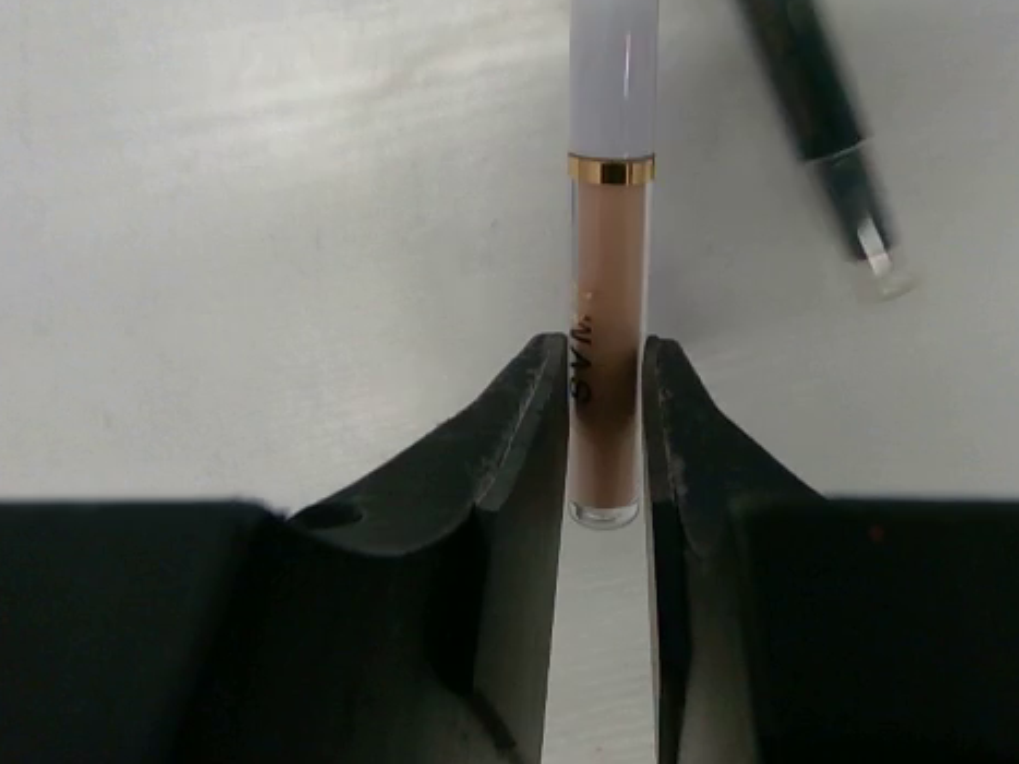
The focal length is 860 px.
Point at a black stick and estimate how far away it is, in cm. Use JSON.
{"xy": [790, 38], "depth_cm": 18.4}
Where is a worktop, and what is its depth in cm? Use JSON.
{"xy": [212, 49], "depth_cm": 18.7}
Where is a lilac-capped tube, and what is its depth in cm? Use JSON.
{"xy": [609, 191], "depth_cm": 13.8}
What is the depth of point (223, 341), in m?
0.200
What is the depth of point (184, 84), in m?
0.188
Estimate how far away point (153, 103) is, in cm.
18.9
